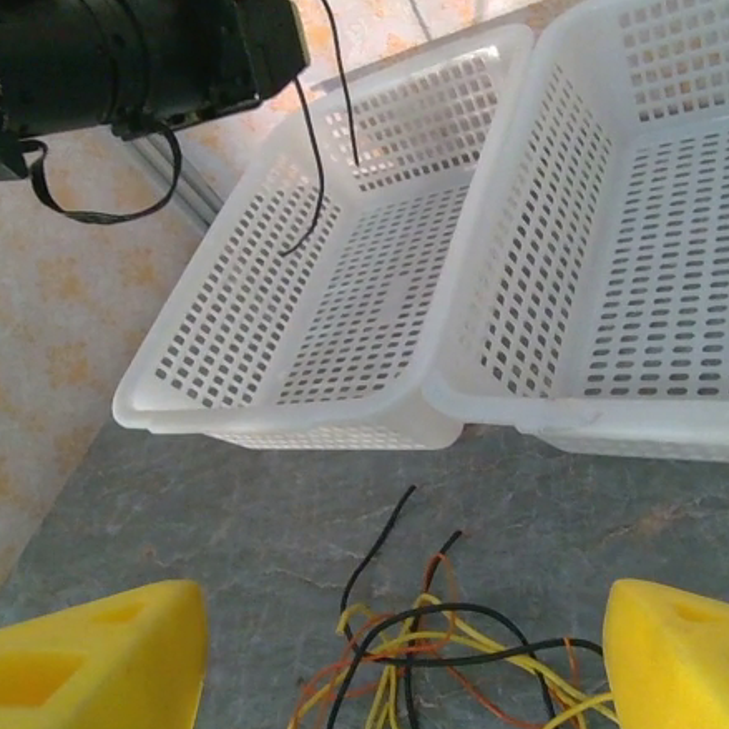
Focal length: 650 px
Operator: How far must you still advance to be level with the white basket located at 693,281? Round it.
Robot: I'd say 12 inches.
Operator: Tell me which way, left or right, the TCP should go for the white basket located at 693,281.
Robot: Pretty sure it's right.
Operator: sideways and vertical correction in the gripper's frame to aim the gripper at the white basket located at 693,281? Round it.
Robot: It's 7 inches right and 2 inches down in the gripper's frame.
